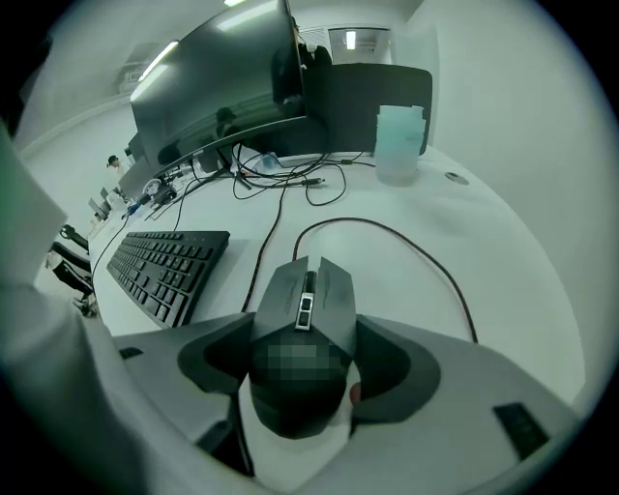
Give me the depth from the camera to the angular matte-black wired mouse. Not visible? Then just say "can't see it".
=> 11.2 cm
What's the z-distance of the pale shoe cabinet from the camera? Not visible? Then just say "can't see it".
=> can't see it
